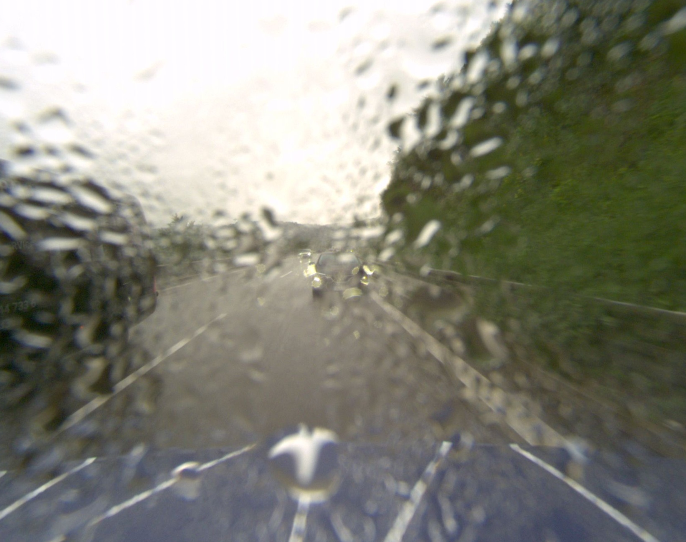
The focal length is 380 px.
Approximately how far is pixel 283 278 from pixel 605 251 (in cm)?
1592

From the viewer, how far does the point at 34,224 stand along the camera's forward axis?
158 inches

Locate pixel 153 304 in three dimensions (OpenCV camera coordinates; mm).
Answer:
(-3467, 597, 6728)

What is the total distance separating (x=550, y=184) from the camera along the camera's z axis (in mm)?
13793

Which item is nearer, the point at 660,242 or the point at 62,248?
the point at 62,248

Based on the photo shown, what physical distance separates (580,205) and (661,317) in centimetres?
484

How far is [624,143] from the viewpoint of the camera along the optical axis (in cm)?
1120

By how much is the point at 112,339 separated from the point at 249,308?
17.4 feet

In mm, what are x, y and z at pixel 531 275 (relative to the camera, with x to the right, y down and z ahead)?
(4150, 90, 8730)

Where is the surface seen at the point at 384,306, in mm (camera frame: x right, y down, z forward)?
(1118, 981, 10809)

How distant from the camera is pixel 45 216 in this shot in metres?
4.22

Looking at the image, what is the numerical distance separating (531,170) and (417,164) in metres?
34.1

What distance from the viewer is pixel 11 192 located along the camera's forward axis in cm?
378

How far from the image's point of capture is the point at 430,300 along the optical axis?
1006 centimetres

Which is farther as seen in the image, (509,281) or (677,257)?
(509,281)

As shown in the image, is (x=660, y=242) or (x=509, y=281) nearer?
(x=660, y=242)

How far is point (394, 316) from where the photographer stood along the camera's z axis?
30.3 feet

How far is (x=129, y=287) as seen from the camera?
5846 mm

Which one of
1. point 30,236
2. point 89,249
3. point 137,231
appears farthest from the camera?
point 137,231

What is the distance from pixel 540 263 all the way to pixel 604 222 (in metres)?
1.69

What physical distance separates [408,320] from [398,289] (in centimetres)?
527

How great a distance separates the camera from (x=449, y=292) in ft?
32.0

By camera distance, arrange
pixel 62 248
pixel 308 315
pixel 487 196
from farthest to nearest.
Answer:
pixel 487 196, pixel 308 315, pixel 62 248
